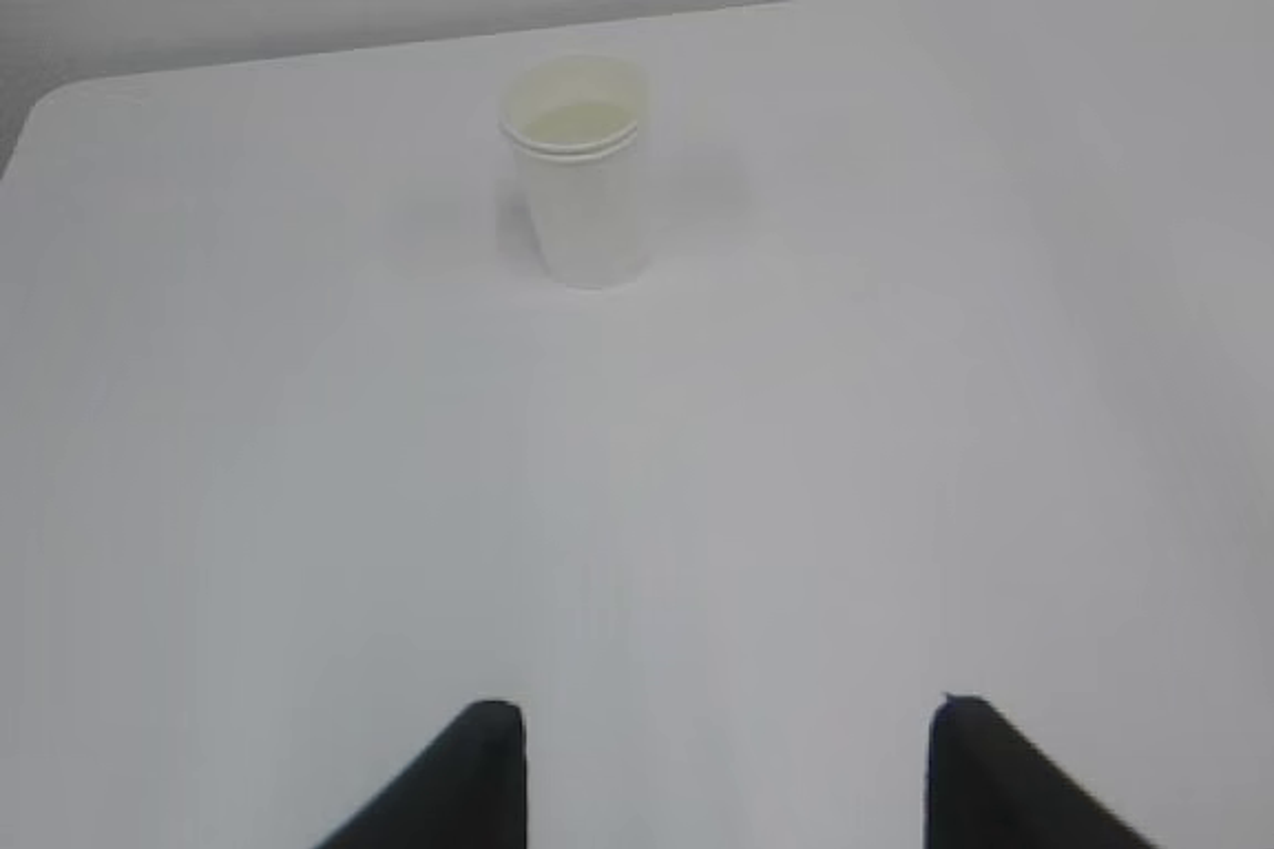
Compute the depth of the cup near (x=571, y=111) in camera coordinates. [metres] 0.504 metres.
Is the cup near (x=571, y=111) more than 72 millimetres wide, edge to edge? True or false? False.
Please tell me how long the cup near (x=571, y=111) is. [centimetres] 10.4 centimetres.
